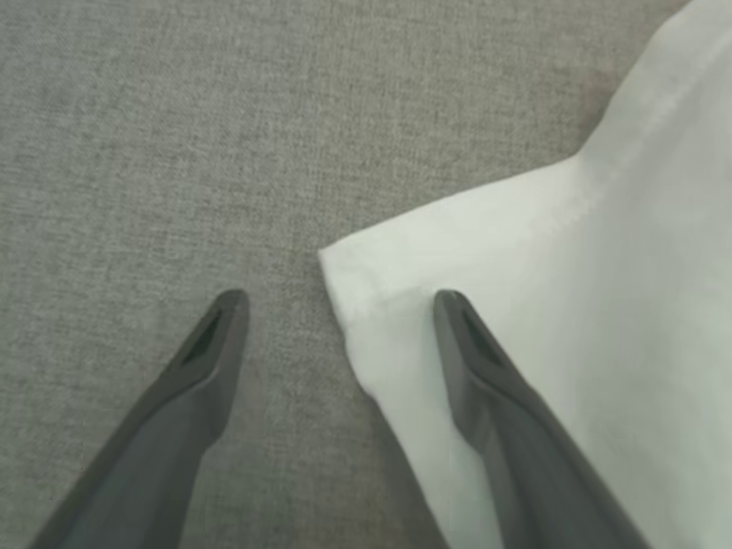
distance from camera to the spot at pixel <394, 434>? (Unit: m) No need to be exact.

~0.10 m

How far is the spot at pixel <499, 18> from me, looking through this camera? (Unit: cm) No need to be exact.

~14 cm

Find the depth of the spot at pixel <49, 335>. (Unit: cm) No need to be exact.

~10 cm

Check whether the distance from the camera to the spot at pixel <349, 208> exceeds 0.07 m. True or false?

True

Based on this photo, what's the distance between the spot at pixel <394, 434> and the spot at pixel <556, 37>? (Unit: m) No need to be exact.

~0.12 m

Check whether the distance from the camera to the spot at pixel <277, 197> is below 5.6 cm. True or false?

False

